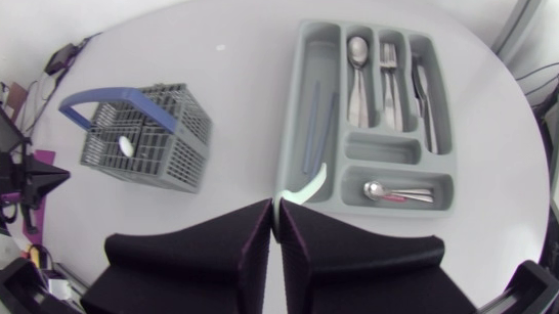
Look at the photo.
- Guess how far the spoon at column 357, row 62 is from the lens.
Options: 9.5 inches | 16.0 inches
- 16.0 inches
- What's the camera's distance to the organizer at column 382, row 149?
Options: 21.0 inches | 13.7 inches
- 13.7 inches
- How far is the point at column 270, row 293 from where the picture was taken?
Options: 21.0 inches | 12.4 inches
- 12.4 inches
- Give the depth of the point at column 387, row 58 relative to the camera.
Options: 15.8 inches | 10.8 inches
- 15.8 inches
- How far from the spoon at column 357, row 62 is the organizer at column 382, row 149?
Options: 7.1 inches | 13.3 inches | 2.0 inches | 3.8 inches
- 7.1 inches
